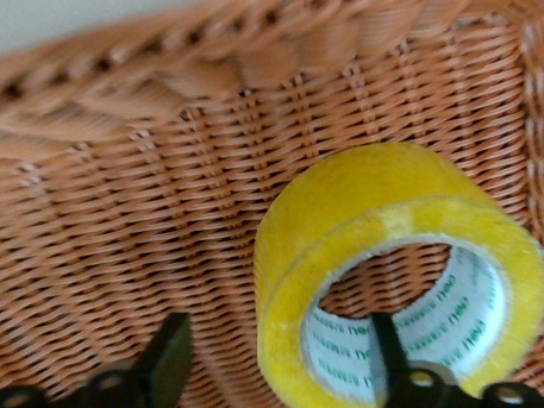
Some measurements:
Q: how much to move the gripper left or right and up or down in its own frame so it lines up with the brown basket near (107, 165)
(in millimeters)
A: left: 66 mm / up: 59 mm
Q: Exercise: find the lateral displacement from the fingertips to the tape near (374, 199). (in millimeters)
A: right: 32 mm
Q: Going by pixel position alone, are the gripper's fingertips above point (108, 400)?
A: yes
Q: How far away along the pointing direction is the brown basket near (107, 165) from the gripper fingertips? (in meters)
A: 0.016 m
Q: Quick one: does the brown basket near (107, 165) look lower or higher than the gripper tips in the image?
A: higher
